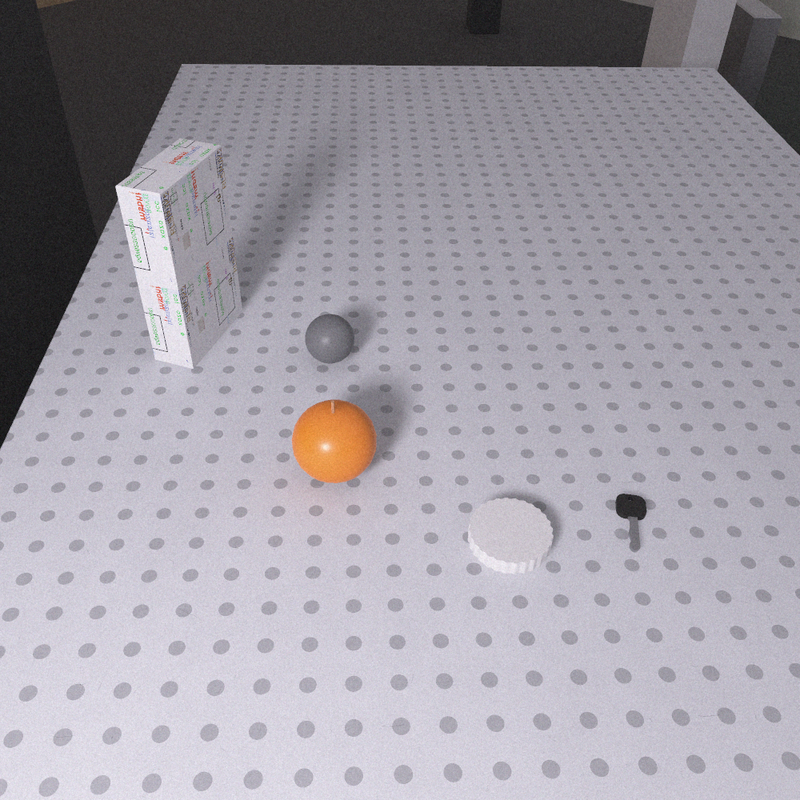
Q: how far apart the key located at 632,514 and the box located at 182,250
A rough figure will do.
A: 396 mm
Q: Guess how far the ball located at 330,338 is from the lens. A rough figure will do.
A: 669 mm
Q: Which is farther from the spot the photo was taken from, the spot at 439,433 or the cap located at 510,535?
A: the spot at 439,433
